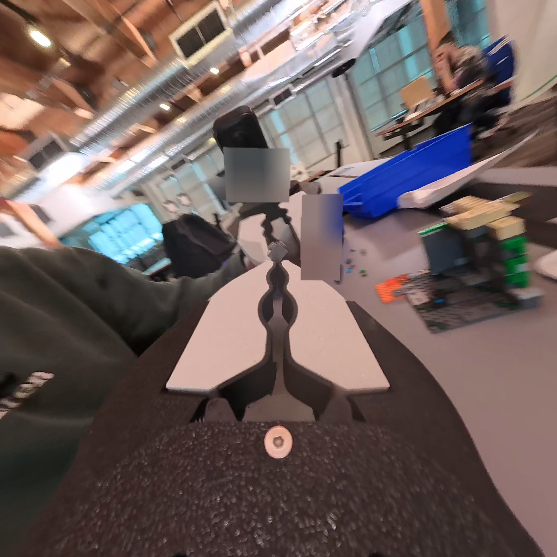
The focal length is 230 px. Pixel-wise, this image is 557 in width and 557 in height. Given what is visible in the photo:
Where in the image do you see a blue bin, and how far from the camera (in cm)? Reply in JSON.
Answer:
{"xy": [407, 180], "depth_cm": 58.6}

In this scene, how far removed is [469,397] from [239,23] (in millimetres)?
4098

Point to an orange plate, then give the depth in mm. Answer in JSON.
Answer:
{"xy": [392, 289], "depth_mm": 350}

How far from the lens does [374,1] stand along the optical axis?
12.659ft

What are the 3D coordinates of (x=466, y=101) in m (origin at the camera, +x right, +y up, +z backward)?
(2.249, 2.111, -2.790)

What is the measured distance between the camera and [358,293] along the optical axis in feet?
1.27

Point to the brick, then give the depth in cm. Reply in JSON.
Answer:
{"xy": [276, 253], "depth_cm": 14.8}

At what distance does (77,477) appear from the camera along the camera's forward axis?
0.05 m

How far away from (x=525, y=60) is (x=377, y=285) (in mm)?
291

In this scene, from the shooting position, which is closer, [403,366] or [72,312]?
[403,366]

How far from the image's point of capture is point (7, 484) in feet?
0.60

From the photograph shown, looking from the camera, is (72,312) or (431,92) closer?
(72,312)

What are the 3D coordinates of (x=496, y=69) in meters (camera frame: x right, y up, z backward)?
(2.527, 2.429, -2.712)

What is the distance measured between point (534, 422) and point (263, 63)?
6.39 metres

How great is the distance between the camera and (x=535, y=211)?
0.35 m

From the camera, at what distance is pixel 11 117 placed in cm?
324.0

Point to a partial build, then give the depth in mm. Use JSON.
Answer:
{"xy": [482, 256], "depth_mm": 261}

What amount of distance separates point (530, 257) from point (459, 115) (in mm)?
3742

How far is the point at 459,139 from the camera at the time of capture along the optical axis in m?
0.56

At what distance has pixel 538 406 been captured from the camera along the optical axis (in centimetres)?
16.5

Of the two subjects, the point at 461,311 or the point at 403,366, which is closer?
the point at 403,366
